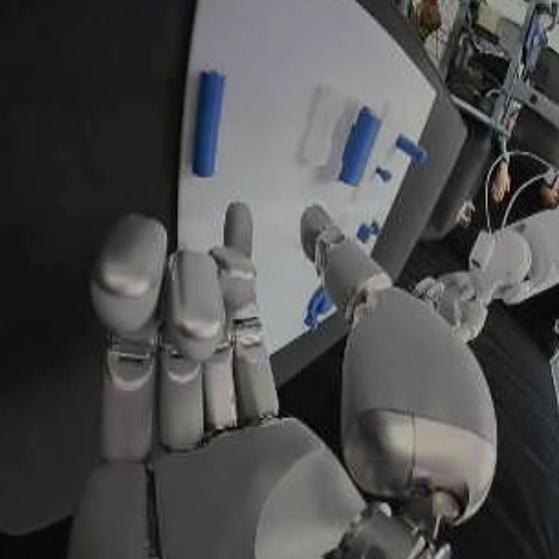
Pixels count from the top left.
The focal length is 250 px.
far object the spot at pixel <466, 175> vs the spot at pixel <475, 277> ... The spot at pixel <466, 175>
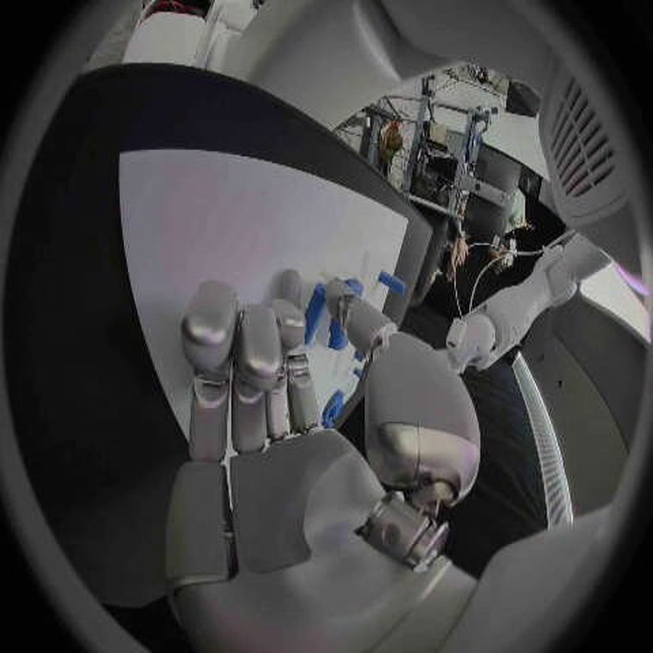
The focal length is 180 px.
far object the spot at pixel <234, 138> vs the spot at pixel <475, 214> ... The spot at pixel <475, 214>
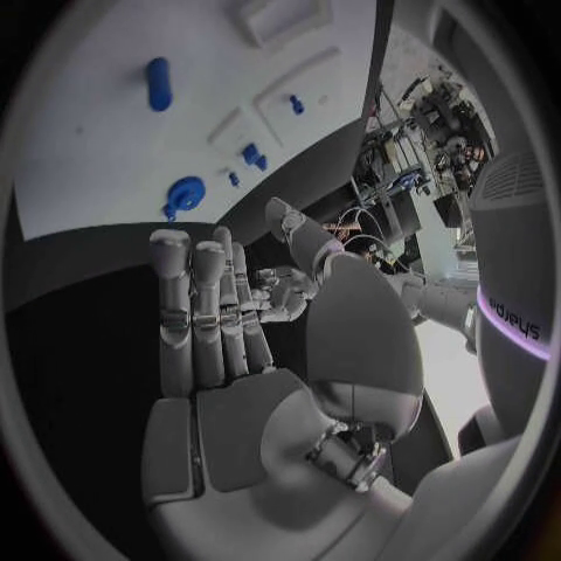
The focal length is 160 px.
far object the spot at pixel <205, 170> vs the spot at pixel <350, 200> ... The spot at pixel <350, 200>
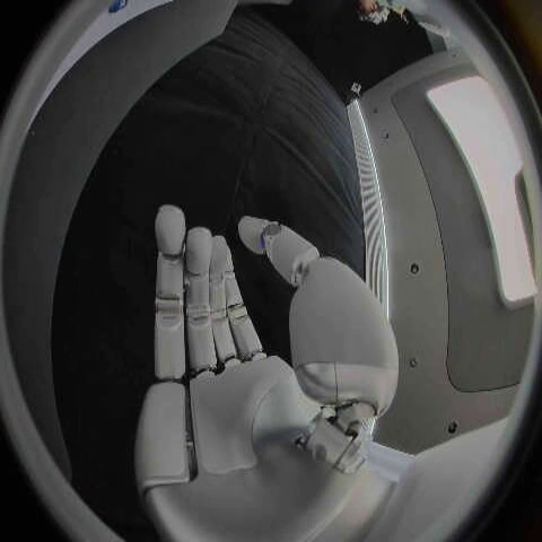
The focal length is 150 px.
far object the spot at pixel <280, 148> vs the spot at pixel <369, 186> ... The spot at pixel <369, 186>
